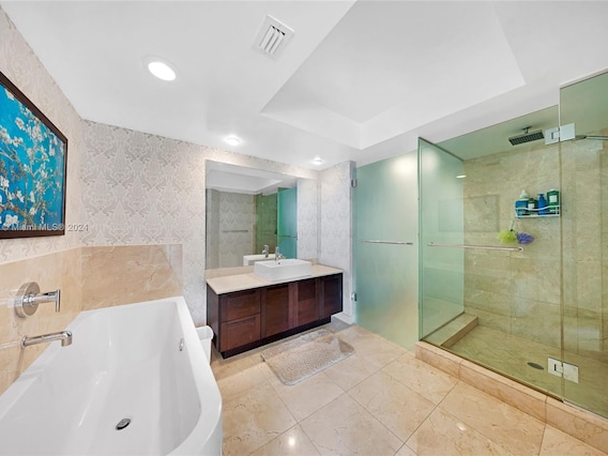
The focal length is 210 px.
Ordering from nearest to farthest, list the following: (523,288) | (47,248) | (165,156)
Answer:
(47,248) < (165,156) < (523,288)

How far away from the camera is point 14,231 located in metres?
0.89

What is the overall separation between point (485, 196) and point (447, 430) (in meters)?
2.24

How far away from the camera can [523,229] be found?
2.34 meters

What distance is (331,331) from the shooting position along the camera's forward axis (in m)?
2.65

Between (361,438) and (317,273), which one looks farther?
(317,273)

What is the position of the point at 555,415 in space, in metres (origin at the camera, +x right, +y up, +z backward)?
(1.60, -1.21, -1.48)

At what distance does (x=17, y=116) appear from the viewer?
2.96 ft

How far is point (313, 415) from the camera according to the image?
148cm

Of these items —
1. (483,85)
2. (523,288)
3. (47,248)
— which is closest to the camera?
(47,248)

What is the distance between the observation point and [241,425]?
54.2 inches

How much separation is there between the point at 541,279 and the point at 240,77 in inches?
126

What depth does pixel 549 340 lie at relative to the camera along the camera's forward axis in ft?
6.95

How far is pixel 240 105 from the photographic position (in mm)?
1552

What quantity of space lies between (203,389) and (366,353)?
5.94ft

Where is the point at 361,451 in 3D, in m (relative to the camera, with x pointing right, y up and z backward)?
(0.32, -1.29, -1.26)

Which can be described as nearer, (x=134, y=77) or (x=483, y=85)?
(x=134, y=77)

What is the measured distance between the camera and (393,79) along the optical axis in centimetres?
174

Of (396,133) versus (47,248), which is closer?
(47,248)

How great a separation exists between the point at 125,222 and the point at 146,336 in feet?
3.28

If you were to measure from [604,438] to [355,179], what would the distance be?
2.67 m

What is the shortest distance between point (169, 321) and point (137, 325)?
0.25 metres

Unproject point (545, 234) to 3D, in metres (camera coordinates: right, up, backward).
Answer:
(2.30, -0.07, -2.21)
